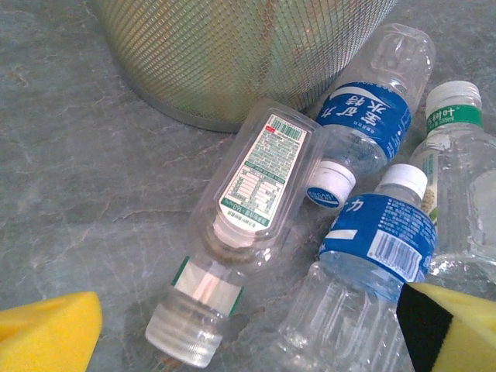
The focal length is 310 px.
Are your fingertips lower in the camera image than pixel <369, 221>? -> Yes.
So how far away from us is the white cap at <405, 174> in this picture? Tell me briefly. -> Roughly 21.5 cm.
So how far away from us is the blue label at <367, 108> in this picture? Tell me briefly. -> Roughly 20.9 cm.
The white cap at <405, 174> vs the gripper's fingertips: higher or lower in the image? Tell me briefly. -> In the image, the white cap at <405, 174> appears higher than the gripper's fingertips.
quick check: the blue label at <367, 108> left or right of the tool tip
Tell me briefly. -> Right, that's it.
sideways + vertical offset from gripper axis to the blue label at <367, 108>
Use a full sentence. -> The gripper should go 8.2 cm to the right and 3.0 cm up.
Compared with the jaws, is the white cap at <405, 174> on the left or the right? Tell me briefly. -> My answer: right.
